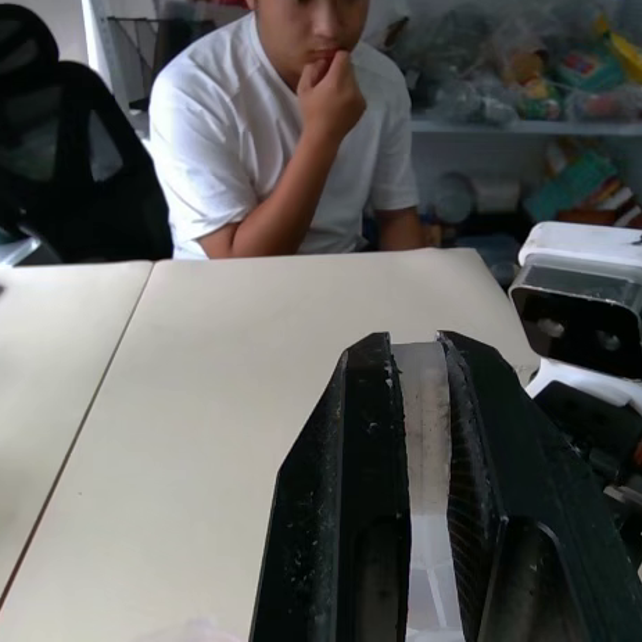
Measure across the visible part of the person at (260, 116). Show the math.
Real span: about 43.2 cm
Opposite edges: (150, 122), (409, 109)
Span in the image = sqrt((409 - 150)^2 + (122 - 109)^2) = 259 px
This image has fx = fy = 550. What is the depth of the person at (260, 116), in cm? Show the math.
Distance from the camera = focal length * real span / span in the image = 550 * 43.2 / 259 = 91.7 cm
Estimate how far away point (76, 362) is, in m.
0.466
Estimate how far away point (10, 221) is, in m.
1.088
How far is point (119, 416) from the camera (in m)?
0.409
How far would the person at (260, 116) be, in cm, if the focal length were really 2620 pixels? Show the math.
Distance from the camera = focal length * real span / span in the image = 2620 * 43.2 / 259 = 437.0 cm
